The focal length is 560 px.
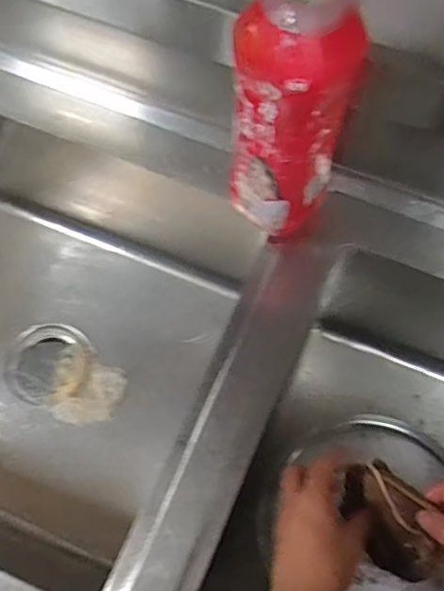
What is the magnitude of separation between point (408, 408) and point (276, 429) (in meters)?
0.200

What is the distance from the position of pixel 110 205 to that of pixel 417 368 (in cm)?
46.9

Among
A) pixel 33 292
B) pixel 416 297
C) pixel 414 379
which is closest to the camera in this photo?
pixel 416 297

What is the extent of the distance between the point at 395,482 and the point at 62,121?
0.512 metres

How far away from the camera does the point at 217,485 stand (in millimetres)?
477

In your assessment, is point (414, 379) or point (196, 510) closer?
point (196, 510)

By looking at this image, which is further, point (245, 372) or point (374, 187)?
point (374, 187)

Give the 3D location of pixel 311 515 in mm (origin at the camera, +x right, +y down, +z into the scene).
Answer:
(73, 181, 443)

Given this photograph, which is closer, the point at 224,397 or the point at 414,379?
the point at 224,397

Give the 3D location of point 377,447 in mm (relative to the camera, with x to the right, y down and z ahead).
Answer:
(183, 180, 638)

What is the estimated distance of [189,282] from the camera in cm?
77.9

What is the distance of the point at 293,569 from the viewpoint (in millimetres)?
416

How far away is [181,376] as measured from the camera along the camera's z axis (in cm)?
77.2

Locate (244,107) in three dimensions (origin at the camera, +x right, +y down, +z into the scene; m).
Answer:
(0.017, -0.144, 0.436)

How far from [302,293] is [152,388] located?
290 mm

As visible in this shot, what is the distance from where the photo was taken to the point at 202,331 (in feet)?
2.522

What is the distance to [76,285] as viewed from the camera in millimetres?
825

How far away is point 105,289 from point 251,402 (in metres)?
0.381

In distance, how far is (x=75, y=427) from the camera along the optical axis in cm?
73.5

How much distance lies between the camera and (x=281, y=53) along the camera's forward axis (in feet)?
1.225

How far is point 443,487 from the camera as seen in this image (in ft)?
1.518

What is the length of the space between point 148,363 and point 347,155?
0.386 m

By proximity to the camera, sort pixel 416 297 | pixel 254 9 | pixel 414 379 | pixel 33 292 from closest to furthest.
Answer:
pixel 254 9, pixel 416 297, pixel 414 379, pixel 33 292
